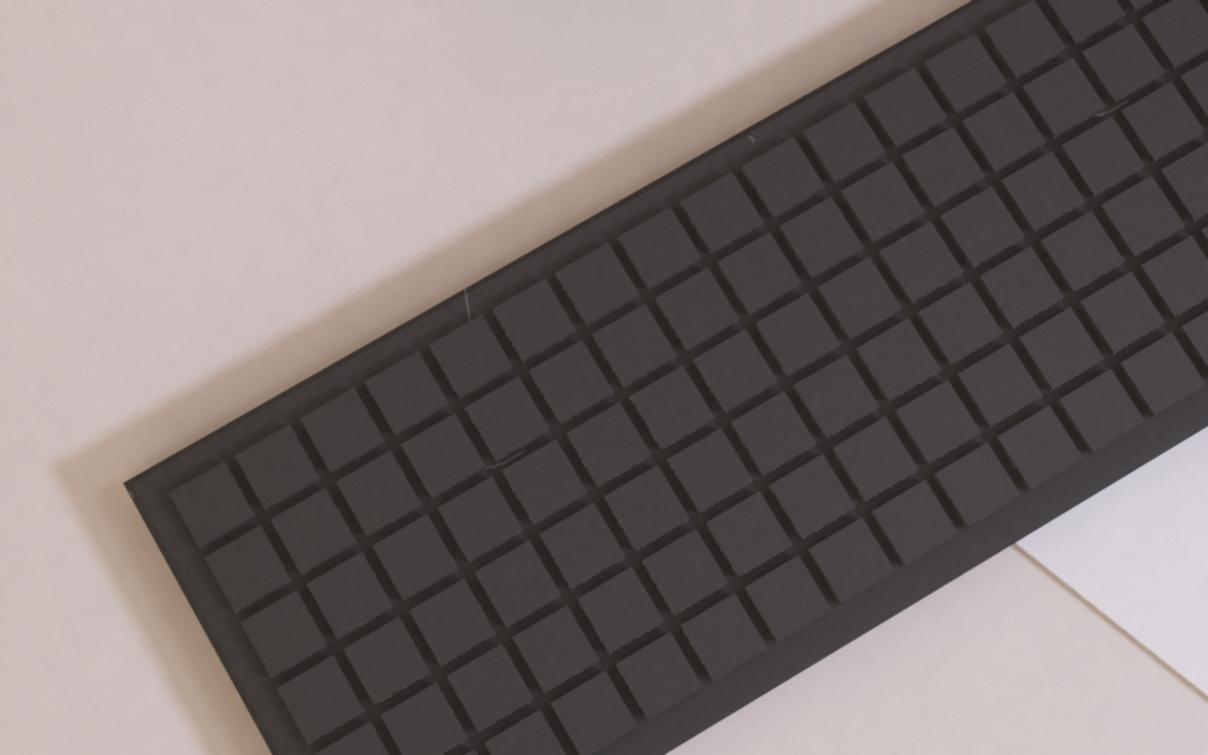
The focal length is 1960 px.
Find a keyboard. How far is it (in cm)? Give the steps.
Location: (727, 406)
Edge pixels: (634, 192), (880, 624)
Size in pixels = √((880 - 634)² + (624 - 192)²) = 497 px
Physical size ≈ 12.9 cm
Depth = focal length · physical size / size in pixels = 1960 · 12.9 / 497 = 50.9 cm
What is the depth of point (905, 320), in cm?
50.8
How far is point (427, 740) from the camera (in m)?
0.487
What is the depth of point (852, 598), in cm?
49.7
